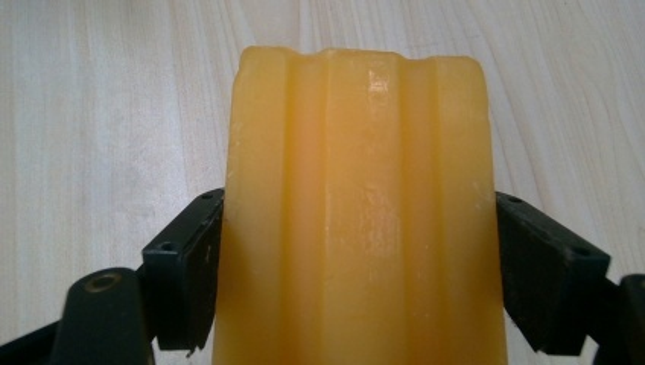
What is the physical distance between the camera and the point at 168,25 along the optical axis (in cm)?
18.8

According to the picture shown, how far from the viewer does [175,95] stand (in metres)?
0.180

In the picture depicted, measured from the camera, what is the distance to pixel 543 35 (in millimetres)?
197

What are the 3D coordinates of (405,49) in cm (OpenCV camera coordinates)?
(4.8, -7.7, 19.1)

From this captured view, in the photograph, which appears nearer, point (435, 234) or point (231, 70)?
point (435, 234)

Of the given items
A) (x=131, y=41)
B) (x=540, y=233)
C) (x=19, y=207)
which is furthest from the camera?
(x=131, y=41)

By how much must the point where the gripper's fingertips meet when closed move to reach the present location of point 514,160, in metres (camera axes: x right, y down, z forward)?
(0.098, -0.019, 0.069)

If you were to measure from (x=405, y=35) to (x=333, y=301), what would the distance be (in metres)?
0.171

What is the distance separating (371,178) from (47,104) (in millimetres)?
192

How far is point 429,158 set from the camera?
0.077m

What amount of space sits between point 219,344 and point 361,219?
42mm

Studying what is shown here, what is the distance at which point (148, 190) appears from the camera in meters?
0.170

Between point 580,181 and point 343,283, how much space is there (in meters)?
0.176

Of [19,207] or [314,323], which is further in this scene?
[19,207]

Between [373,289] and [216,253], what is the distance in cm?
3.7

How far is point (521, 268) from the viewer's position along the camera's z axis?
0.073 meters

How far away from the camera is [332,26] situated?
192 mm

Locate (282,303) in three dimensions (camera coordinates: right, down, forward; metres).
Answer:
(-0.009, 0.027, 0.074)

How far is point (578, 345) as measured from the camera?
2.60 inches

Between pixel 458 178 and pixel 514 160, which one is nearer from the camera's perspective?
pixel 458 178

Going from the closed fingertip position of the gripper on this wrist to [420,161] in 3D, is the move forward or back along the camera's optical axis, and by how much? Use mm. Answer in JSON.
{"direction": "back", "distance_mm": 36}

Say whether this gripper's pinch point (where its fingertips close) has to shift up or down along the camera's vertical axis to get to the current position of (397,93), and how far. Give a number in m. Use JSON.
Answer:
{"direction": "up", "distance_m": 0.027}

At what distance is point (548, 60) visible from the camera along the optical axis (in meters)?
0.194

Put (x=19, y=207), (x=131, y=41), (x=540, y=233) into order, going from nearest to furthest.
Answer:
(x=540, y=233)
(x=19, y=207)
(x=131, y=41)

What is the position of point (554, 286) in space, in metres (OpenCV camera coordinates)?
(0.046, 0.021, 0.064)

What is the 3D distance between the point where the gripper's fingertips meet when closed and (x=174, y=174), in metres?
0.105

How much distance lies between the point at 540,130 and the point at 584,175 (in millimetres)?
34
